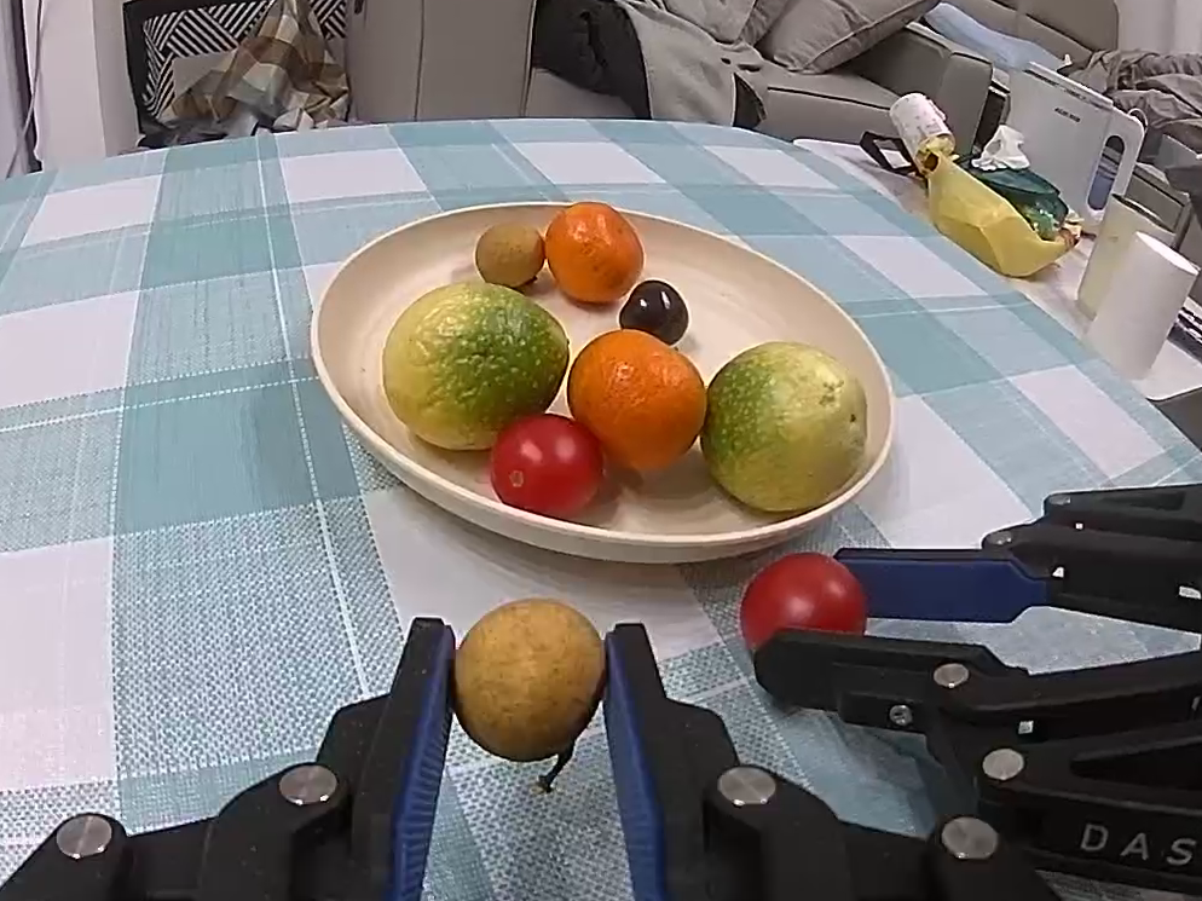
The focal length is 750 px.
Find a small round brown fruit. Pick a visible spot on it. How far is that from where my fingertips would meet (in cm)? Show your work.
Where the fingertips would meet: pixel (526, 642), depth: about 13.1 cm
Small round brown fruit: pixel (531, 679), depth: about 10.7 cm
Ahead = object depth - fingertip depth = 10.7 - 13.1 = -2.4 cm
Right of the fingertips: about 0.1 cm
Down from the fingertips: about 0.0 cm
Straight-line distance = sqrt(ahead^2 + right^2 + down^2) = sqrt((-2.4)^2 + 0.1^2 + 0.0^2) = 2.4 cm
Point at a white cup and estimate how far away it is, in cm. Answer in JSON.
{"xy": [1142, 304], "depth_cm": 49.6}
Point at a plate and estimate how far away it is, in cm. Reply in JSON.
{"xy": [767, 298], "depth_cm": 29.5}
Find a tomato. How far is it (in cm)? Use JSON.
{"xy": [797, 600], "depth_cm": 16.3}
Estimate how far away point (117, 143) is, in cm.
119.4
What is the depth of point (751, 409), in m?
0.190
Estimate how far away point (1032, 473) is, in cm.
25.4
